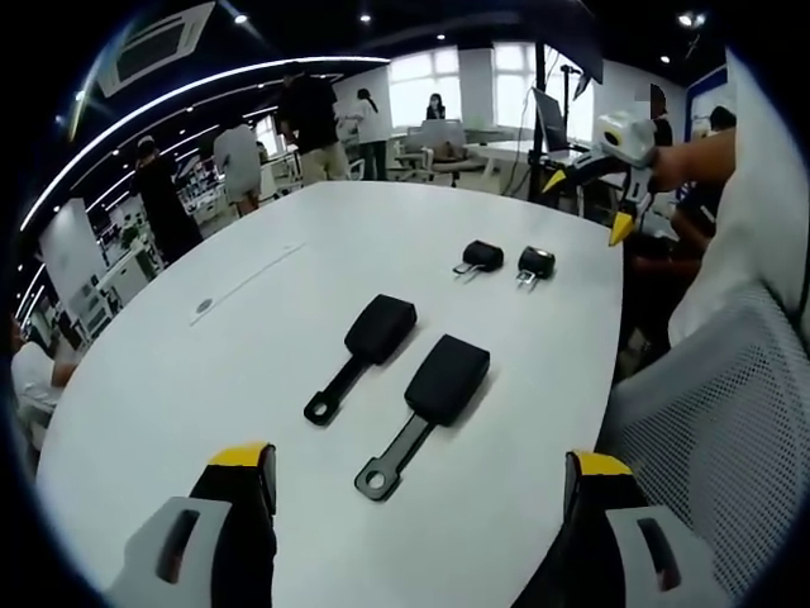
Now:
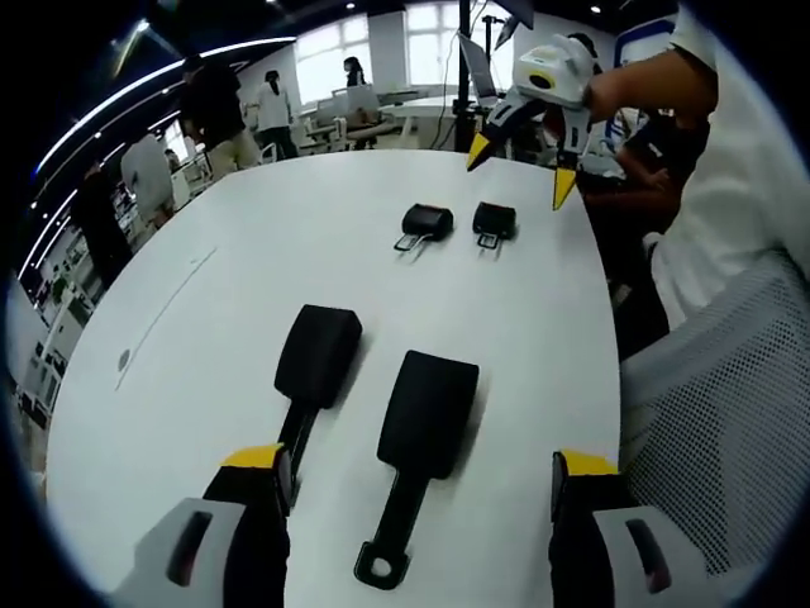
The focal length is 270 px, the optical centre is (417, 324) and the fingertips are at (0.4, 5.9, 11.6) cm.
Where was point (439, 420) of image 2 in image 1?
[453, 379]
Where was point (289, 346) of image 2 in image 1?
[361, 318]
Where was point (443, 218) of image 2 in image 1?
[496, 255]
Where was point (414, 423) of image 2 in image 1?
[435, 377]
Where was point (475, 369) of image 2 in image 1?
[487, 354]
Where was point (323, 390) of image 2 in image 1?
[379, 350]
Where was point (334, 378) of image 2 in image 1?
[390, 345]
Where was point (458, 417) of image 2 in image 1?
[468, 381]
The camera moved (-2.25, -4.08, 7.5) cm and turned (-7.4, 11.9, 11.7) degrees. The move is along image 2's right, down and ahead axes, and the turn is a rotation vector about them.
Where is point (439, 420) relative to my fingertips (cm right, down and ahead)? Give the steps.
Match in image 1: (453, 379)
Lens distortion: small
Without the rotation = (453, 379) rotated by (7.4, -11.9, -11.7) degrees = (403, 341)
Disparity in y = 341 - 420 = -79 px
Pixels from centre = 341 - 324 = 17 px
Depth = (focal length · move down - pixels from centre · move ahead) / disparity = (270 · (-4.08) - 17 · 7.5) / (-79) = (-1101.6 - 127.5) / (-79) = -1229.1 / (-79) = 15.6 cm
Right of the camera ≈ 1.3 cm
Down from the camera ≈ 5.8 cm
Offset = (right, down, depth) - fingertips = (1.3, 5.8, 15.6) - (0.4, 5.9, 11.6) = (0.9, -0.1, 4.0) cm
If I closed now, would that point be between the fingertips? no
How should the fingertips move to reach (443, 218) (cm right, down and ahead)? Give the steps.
Match in image 1: (496, 255)
Lens distortion: too large to triangulate
Depth ≈ 29.4 cm
Right of the camera ≈ 3.1 cm
Down from the camera ≈ -12.2 cm
Offset = (right, down, depth) - fingertips = (3.1, -12.2, 29.4) - (0.4, 5.9, 11.6) = (2.7, -18.1, 17.8) cm
If I closed now, would that point be between the fingertips? no
